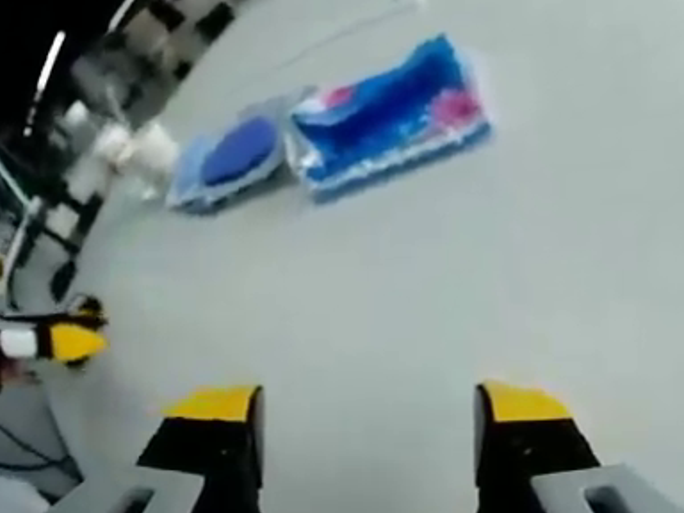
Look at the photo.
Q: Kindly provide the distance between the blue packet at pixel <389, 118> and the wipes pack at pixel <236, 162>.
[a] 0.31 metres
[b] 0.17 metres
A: b
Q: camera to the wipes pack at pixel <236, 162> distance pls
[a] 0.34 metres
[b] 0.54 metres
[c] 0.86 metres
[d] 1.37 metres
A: a
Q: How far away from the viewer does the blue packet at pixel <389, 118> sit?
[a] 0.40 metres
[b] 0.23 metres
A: b
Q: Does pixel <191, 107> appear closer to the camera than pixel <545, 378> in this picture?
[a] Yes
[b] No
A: b
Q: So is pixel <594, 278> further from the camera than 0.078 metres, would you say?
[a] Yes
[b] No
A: a
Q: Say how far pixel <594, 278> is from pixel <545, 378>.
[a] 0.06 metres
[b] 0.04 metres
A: b
